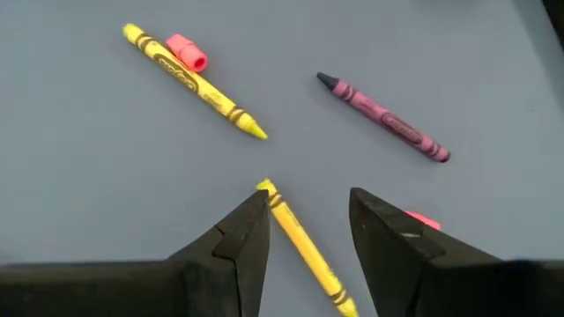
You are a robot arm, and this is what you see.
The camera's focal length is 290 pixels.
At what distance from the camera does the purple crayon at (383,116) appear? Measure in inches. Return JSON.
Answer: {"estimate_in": 7.0}
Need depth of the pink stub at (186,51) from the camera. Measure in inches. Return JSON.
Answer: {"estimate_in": 6.0}
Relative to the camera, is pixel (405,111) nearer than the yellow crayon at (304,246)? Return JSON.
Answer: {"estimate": false}
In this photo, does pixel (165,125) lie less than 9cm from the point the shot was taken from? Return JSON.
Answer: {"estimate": false}
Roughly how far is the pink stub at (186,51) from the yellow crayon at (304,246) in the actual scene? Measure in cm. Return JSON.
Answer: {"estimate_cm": 12.1}
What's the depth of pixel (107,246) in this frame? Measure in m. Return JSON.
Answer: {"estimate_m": 0.142}
